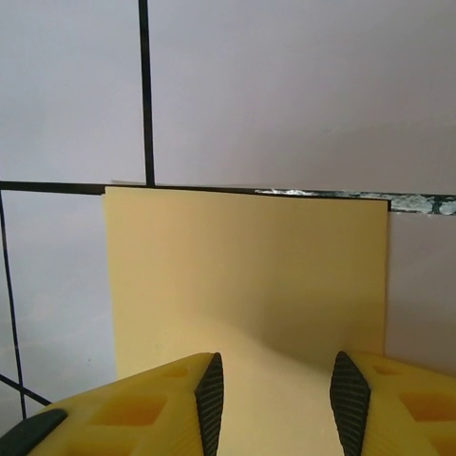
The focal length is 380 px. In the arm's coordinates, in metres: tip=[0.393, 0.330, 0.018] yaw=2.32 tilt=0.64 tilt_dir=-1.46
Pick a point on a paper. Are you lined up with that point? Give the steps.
Paper: at (246, 275)
Spot straight below the gripper: (295, 360)
Error right in the picture: about -0.014 m
Error up in the picture: about 0.021 m
Picture right, in the arm's axes = (cos(yaw), sin(yaw)) = (cos(2.32), sin(2.32)) = (-0.681, 0.732)
Picture up, in the arm's axes = (-sin(yaw), cos(yaw)) = (-0.732, -0.681)
Move = error right * picture right + error up * picture up = -0.014 * (-0.681, 0.732) + 0.021 * (-0.732, -0.681) = (-0.006, -0.025) m
Goal = tip + move = (0.393, 0.330) + (-0.006, -0.025) = (0.387, 0.305) m
Length of the move = sqrt((-0.006)^2 + (-0.025)^2) = 0.026 m
Lined up (within 0.02 m)? 0.026 >= 0.02, so no
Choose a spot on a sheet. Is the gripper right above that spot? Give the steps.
Sheet: at (276, 404)
Spot straight below the gripper: (295, 360)
Error right in the picture: about -0.007 m
Error up in the picture: about -0.014 m
Picture right, in the arm's axes = (cos(yaw), sin(yaw)) = (cos(2.32), sin(2.32)) = (-0.681, 0.732)
Picture up, in the arm's axes = (-sin(yaw), cos(yaw)) = (-0.732, -0.681)
Move = error right * picture right + error up * picture up = -0.007 * (-0.681, 0.732) + (-0.014) * (-0.732, -0.681) = (0.015, 0.004) m
Goal = tip + move = (0.393, 0.330) + (0.015, 0.004) = (0.408, 0.334) m
Length of the move = sqrt(0.015^2 + 0.004^2) = 0.016 m
Lined up (within 0.02 m)? 0.016 < 0.02, so yes
